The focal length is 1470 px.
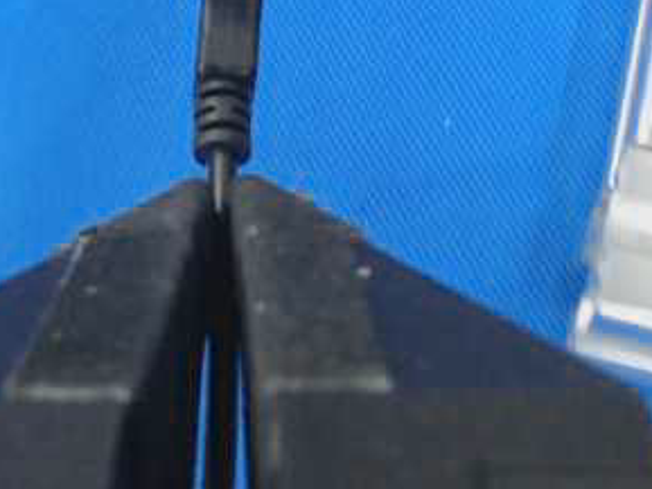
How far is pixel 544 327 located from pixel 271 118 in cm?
6.0

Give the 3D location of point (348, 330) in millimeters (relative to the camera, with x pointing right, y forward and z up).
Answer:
(1, 97, -6)

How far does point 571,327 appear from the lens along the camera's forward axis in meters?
0.24

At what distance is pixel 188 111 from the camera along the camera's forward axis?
0.26 meters

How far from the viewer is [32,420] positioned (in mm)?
78

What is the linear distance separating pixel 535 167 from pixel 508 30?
28mm

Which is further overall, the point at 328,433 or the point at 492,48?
the point at 492,48

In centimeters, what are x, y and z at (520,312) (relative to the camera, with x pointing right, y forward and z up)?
(3.2, 25.0, -1.1)

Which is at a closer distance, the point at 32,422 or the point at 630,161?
the point at 32,422

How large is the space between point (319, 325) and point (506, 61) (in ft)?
0.58

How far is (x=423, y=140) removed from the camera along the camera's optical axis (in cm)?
26.1

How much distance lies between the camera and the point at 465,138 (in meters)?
0.26

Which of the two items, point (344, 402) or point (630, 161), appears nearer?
point (344, 402)

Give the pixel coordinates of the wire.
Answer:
[235,25]

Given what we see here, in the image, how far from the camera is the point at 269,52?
0.873 ft

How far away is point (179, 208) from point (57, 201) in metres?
0.12

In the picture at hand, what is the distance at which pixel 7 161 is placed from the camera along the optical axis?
25.6cm

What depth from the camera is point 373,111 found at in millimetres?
263
